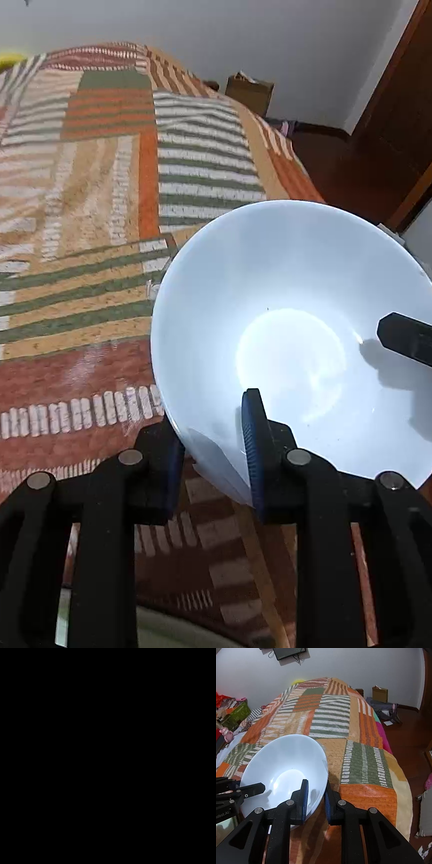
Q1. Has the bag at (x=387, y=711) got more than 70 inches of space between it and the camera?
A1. No.

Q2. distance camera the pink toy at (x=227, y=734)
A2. 28.2 inches.

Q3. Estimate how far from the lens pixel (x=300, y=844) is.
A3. 4.3 inches.

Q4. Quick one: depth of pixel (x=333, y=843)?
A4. 4.0 inches.

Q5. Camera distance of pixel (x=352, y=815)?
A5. 2.4 inches.

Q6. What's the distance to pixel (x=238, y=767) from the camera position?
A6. 10.3 inches.

